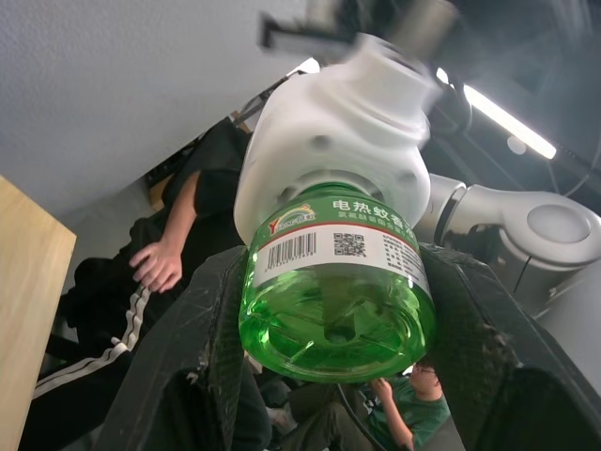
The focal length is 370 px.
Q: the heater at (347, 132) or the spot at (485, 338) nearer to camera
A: the spot at (485, 338)
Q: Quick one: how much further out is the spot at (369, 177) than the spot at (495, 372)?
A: 41 millimetres
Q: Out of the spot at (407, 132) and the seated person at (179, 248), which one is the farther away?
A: the seated person at (179, 248)
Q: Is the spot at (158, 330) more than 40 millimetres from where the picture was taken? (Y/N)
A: Y
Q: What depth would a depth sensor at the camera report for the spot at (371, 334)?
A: 81 millimetres
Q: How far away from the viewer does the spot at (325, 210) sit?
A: 79 millimetres
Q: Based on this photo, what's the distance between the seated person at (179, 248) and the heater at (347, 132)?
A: 810 millimetres
